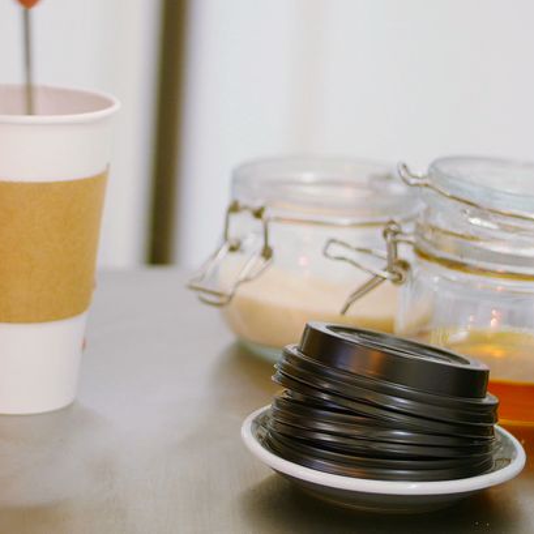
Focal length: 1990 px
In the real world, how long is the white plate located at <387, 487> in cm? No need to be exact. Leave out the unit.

11

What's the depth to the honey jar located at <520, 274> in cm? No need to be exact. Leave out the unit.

90

